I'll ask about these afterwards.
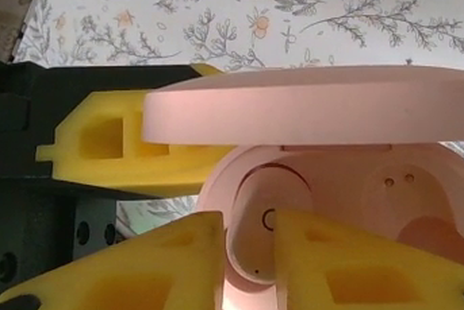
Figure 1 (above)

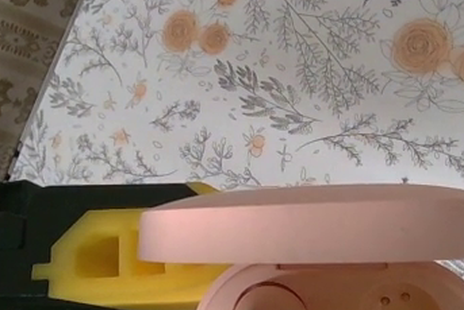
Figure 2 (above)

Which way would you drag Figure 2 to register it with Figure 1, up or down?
up
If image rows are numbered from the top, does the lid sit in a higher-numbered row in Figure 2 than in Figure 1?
yes
